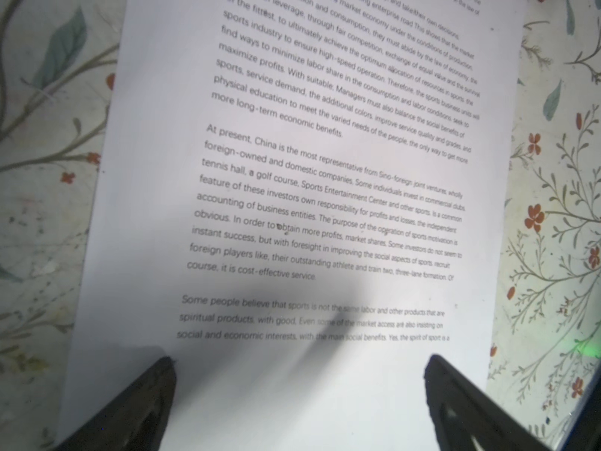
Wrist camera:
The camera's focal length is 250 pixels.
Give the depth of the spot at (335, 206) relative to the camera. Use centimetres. about 12.0 centimetres
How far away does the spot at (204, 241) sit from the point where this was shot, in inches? about 4.0 inches
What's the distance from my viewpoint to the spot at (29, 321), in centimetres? about 8.3 centimetres
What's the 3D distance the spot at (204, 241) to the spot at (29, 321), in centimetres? about 5.9 centimetres
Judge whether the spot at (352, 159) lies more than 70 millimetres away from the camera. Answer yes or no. yes
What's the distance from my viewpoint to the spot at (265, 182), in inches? about 4.3 inches
